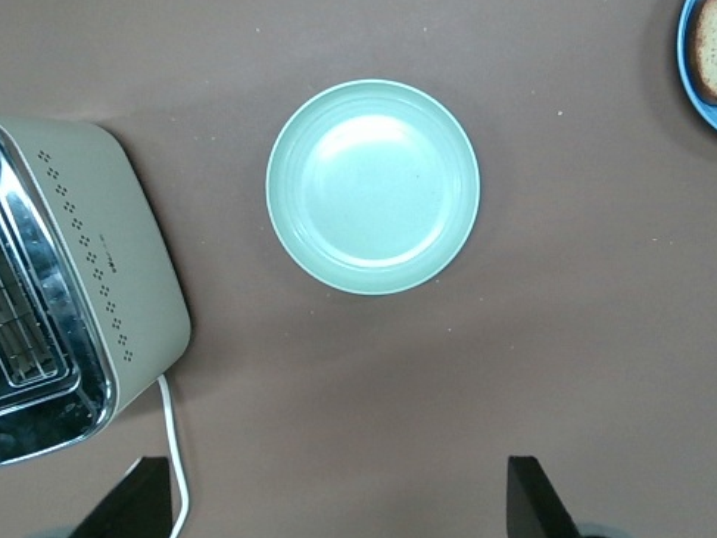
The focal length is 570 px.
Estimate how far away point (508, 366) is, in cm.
58.0
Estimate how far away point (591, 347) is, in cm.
57.5
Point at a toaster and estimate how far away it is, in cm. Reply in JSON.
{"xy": [30, 208], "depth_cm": 38.0}
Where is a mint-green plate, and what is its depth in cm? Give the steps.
Pixel: (374, 179)
Edges: (373, 80), (373, 294)
Span in pixels = 294 - 80 = 214 px
True span ≈ 19.9 cm
Distance from the camera = focal length × true span / span in pixels = 570 × 19.9 / 214 = 53.0 cm
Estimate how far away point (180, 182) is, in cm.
55.6
